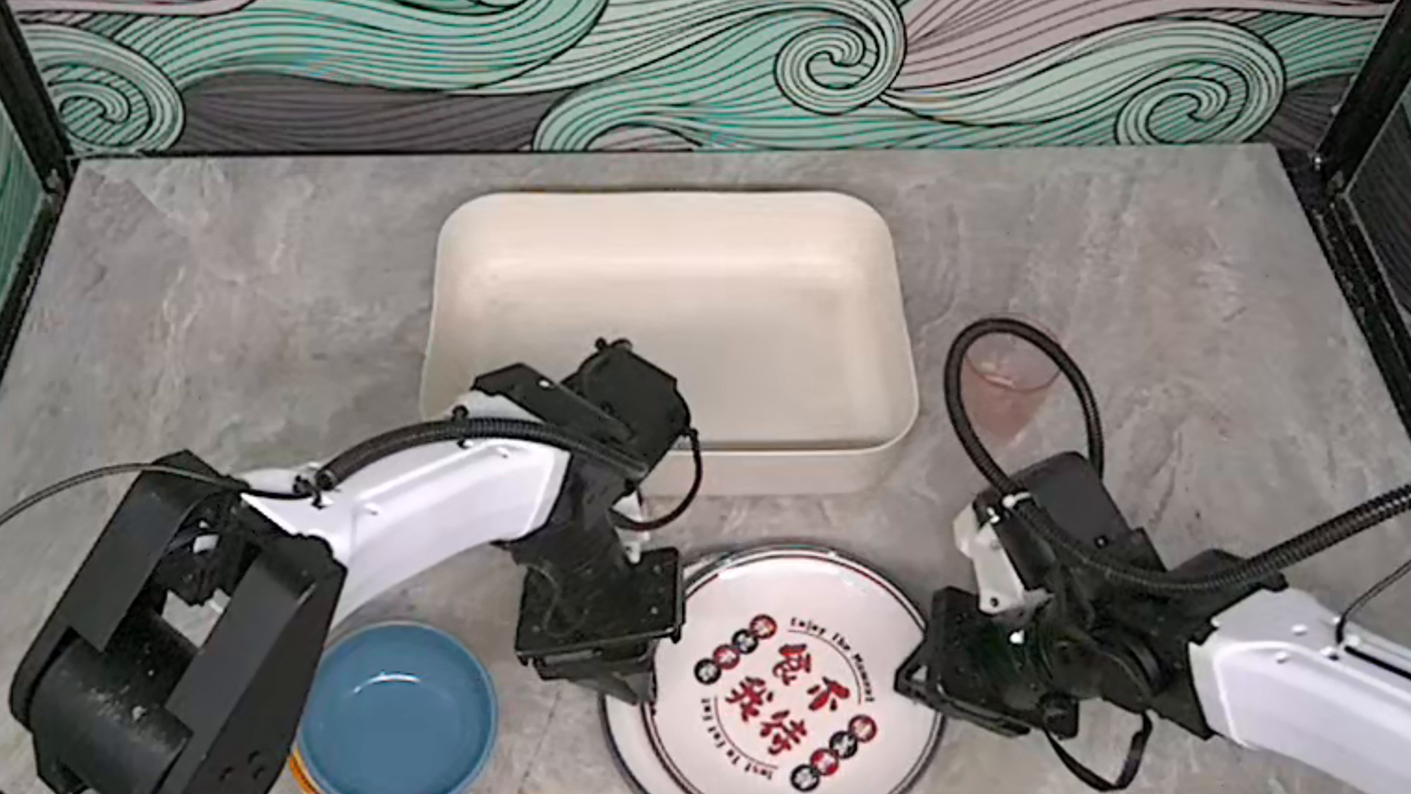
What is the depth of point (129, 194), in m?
1.221
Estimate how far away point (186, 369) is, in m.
1.091
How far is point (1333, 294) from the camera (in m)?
1.156
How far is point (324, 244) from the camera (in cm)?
118.8
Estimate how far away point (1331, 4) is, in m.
1.180
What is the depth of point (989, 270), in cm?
117.7
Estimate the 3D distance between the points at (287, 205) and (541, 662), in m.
0.565
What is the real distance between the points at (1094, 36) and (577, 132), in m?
0.475
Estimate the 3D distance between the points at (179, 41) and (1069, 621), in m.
0.882
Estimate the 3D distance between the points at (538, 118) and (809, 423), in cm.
40.1
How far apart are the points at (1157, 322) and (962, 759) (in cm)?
43.2
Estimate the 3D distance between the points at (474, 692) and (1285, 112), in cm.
92.8
